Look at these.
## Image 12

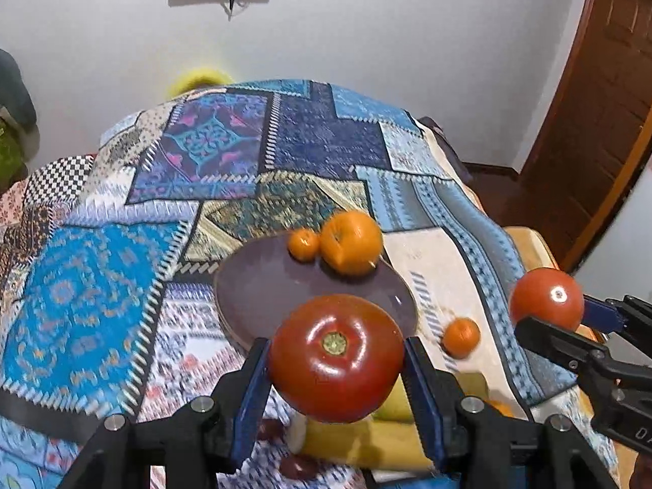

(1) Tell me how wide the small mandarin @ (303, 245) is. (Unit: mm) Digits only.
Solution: 36
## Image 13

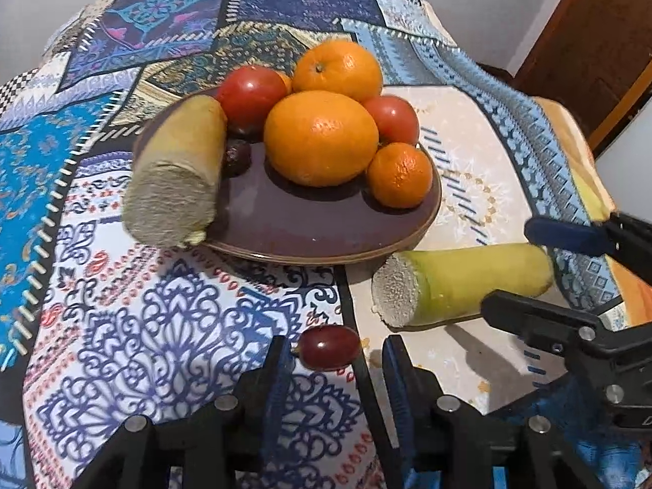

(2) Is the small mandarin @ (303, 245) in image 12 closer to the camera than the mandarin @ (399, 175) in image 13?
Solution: No
